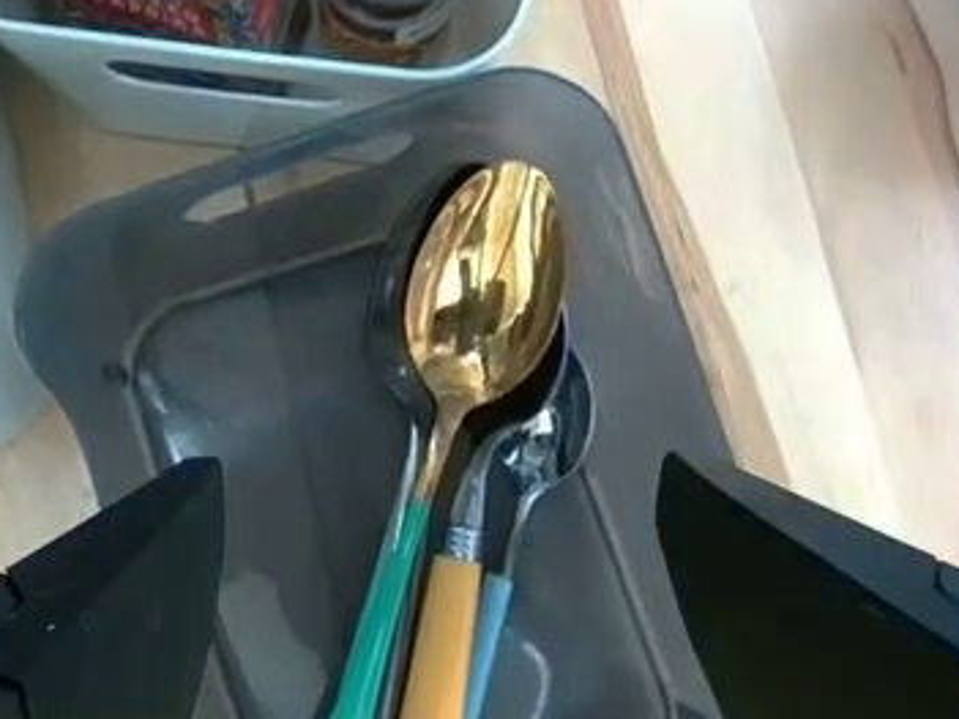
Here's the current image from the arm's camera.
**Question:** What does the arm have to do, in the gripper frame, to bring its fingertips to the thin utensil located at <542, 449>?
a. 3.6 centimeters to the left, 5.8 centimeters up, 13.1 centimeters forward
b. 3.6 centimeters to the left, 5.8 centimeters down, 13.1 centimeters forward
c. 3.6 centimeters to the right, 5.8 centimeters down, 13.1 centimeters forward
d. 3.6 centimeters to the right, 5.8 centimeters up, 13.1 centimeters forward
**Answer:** c.

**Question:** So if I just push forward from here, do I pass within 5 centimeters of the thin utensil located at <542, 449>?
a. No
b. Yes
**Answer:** a.

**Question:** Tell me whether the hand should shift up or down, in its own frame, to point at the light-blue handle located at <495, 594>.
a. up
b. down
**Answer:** b.

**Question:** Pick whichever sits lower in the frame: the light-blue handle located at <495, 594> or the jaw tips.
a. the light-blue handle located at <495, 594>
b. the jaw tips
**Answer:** a.

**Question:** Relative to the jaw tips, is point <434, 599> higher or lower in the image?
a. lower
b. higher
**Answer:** a.

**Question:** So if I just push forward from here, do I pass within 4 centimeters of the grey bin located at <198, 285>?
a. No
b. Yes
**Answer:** a.

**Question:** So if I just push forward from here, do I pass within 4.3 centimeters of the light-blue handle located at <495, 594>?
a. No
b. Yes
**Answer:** a.

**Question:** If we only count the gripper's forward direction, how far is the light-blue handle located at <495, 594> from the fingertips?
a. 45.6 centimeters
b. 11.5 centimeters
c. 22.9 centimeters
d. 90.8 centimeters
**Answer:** b.

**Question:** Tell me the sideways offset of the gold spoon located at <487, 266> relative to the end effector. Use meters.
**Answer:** 0.017 meters to the right.

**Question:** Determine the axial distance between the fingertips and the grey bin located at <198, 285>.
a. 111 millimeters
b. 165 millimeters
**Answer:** b.

